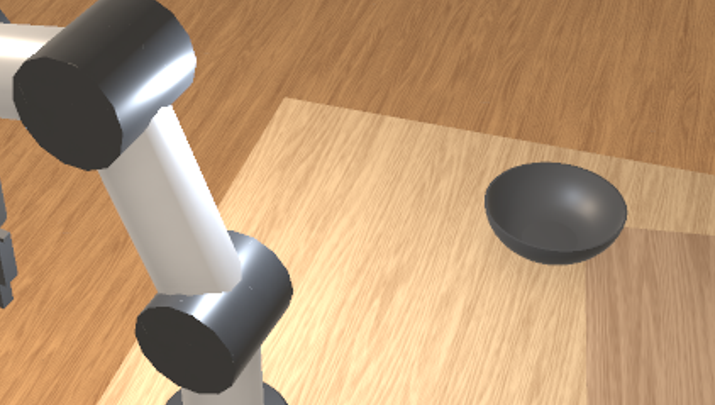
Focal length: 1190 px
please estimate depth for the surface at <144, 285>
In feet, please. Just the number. 7.8
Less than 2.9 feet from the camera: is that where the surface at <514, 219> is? no
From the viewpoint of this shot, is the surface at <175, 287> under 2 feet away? no
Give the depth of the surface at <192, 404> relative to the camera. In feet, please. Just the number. 3.7
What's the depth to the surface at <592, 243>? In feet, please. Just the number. 4.8
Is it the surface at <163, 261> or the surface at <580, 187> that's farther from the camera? surface at <580, 187>
